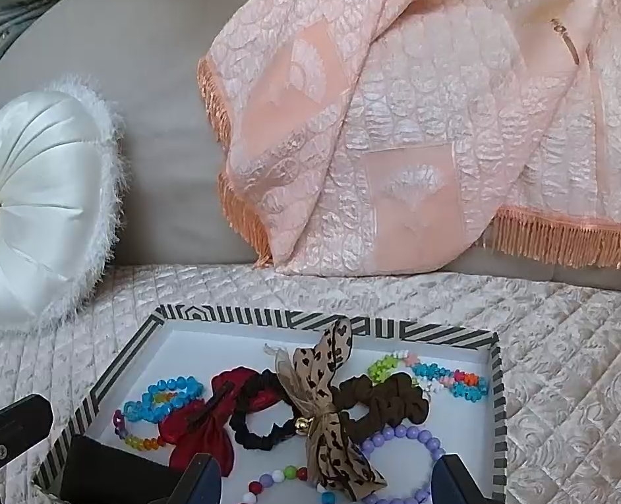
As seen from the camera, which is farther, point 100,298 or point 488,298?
point 100,298

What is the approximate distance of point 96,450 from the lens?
0.249 metres

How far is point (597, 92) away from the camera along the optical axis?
1.036 feet

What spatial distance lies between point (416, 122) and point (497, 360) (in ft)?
0.819

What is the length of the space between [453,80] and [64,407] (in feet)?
1.718

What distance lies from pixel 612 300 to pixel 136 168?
639 mm

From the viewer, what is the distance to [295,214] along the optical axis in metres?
0.471

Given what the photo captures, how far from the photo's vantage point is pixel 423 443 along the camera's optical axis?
0.841ft

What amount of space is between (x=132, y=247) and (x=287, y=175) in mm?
310

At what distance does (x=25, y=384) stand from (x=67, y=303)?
12.2 centimetres

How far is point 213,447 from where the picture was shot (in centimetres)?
26.7

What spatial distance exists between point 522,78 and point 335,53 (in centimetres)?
19.3

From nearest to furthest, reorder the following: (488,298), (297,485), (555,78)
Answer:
1. (297,485)
2. (555,78)
3. (488,298)

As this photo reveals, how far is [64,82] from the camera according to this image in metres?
0.523

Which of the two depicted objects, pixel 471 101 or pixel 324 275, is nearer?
pixel 471 101

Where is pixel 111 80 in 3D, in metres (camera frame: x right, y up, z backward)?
(-0.284, 0.271, -0.514)

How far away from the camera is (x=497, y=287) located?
16.38 inches

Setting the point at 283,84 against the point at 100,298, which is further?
the point at 100,298

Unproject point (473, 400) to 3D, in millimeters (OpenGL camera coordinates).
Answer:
(127, -110, -281)

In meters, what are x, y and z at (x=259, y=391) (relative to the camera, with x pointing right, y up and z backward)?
(-0.041, -0.108, -0.303)

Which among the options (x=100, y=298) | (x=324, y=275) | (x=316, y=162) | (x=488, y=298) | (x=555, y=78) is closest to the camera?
(x=555, y=78)

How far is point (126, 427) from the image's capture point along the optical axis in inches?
11.97

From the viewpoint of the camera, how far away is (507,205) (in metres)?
0.382
